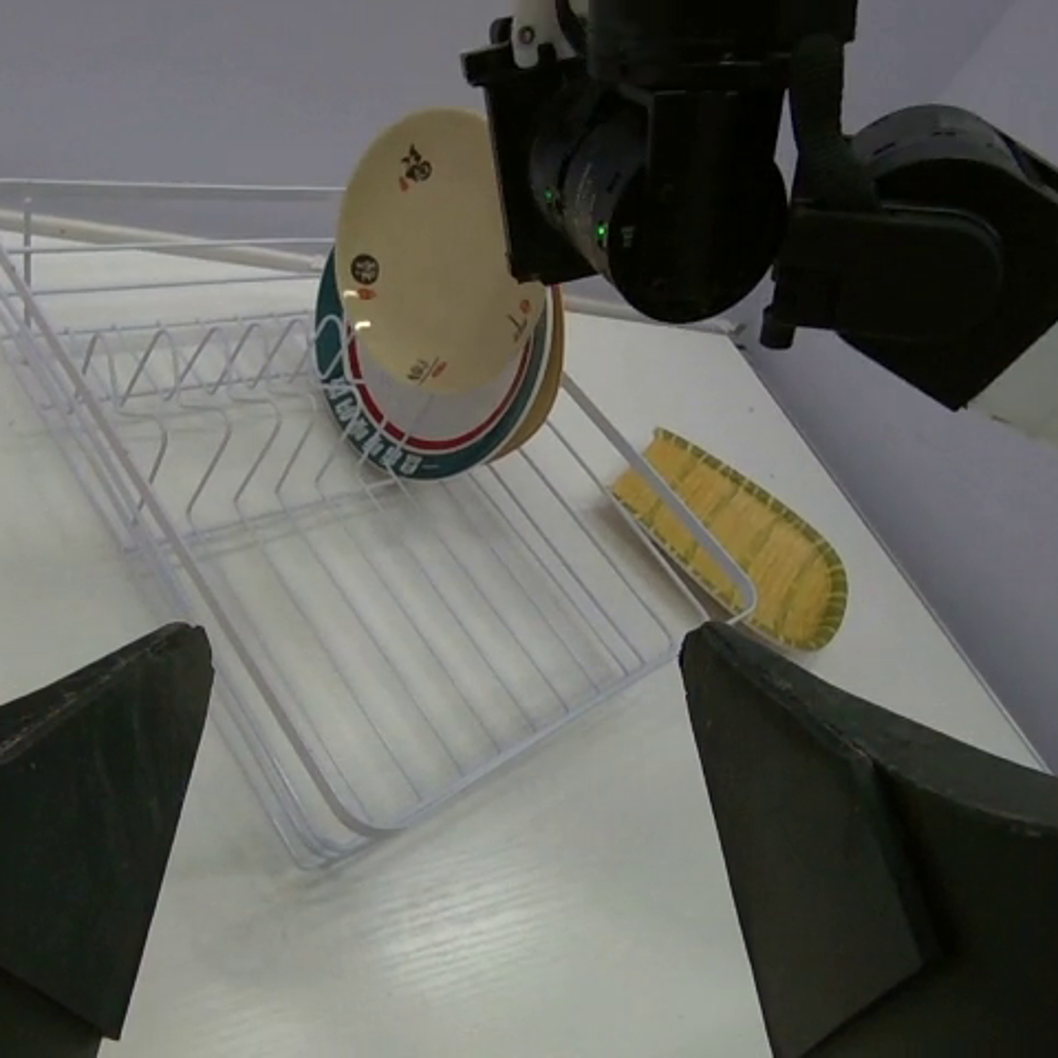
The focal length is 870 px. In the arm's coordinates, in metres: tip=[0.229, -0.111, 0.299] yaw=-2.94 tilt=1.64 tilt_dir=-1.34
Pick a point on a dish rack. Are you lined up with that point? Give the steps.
Dish rack: pixel (413, 629)
Where the gripper would land if lowered vertically: (168, 1037)
Gap right in the picture ≈ 0.095 m
Gap up in the picture ≈ 0.234 m
Picture right, in the arm's axes = (cos(yaw), sin(yaw)) = (cos(-2.94), sin(-2.94)) = (-0.980, -0.200)
Picture up, in the arm's axes = (-sin(yaw), cos(yaw)) = (0.200, -0.980)
Move = gap right * picture right + gap up * picture up = 0.095 * (-0.980, -0.200) + 0.234 * (0.200, -0.980) = (-0.046, -0.248) m
New position = tip + move = (0.229, -0.111) + (-0.046, -0.248) = (0.183, -0.359) m
Length of the move = sqrt((-0.046)^2 + (-0.248)^2) = 0.252 m
Lined up (within 0.02 m)? 0.252 >= 0.02, so no
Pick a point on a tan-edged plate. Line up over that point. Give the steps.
Tan-edged plate: pixel (437, 309)
Where the gripper would land if lowered vertically: (168, 1037)
Gap right in the picture ≈ 0.049 m
Gap up in the picture ≈ 0.354 m
Picture right, in the arm's axes = (cos(yaw), sin(yaw)) = (cos(-2.94), sin(-2.94)) = (-0.980, -0.200)
Picture up, in the arm's axes = (-sin(yaw), cos(yaw)) = (0.200, -0.980)
Move = gap right * picture right + gap up * picture up = 0.049 * (-0.980, -0.200) + 0.354 * (0.200, -0.980) = (0.023, -0.357) m
New position = tip + move = (0.229, -0.111) + (0.023, -0.357) = (0.252, -0.468) m
Length of the move = sqrt(0.023^2 + (-0.357)^2) = 0.358 m
Already lined up (within 0.02 m)? 0.358 >= 0.02, so no
